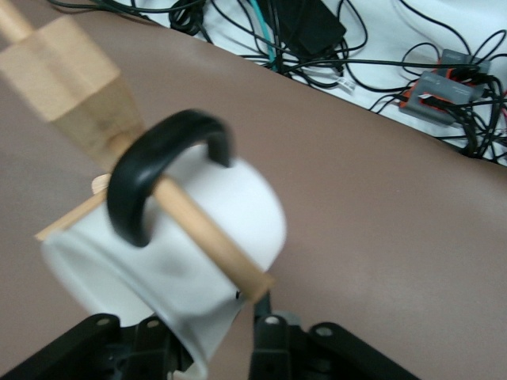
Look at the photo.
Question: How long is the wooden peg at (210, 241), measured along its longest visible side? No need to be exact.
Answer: 5 centimetres

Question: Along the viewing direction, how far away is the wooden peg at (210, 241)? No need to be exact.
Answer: 10 centimetres

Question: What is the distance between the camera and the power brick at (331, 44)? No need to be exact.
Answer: 51 centimetres

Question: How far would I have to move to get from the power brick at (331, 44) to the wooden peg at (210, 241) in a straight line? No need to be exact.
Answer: 50 centimetres

